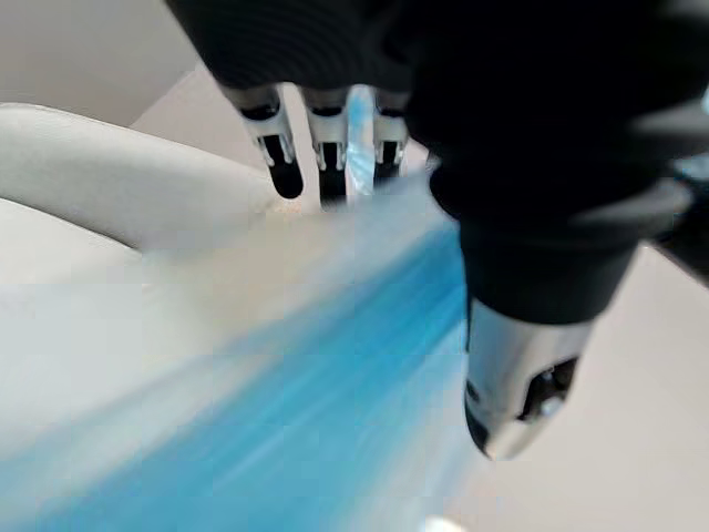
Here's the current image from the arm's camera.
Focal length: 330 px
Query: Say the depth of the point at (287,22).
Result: 6.9 cm
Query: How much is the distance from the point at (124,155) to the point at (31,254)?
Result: 20.1 cm
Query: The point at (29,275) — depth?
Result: 41.9 cm
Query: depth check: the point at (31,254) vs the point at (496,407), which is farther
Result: The point at (31,254)
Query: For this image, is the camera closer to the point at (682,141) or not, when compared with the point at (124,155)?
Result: Yes
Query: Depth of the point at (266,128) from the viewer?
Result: 14.9 cm
